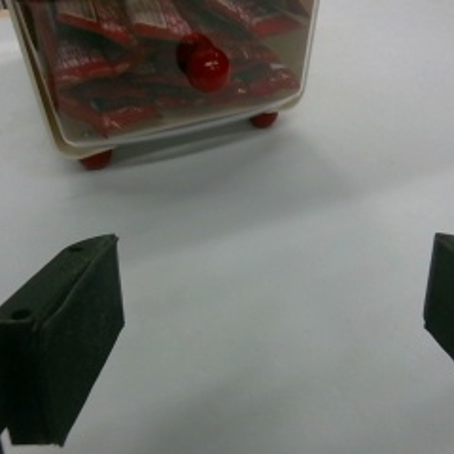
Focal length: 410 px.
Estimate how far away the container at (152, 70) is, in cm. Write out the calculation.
True size: about 12.2 cm
Opposite edges: (34, 84), (305, 84)
Size in the image = 305 - 34 = 271 px
Distance from the camera = focal length * true size / size in the image = 410 * 12.2 / 271 = 18.5 cm
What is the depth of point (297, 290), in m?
0.157
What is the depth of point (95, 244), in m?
0.092
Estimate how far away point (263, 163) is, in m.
0.210
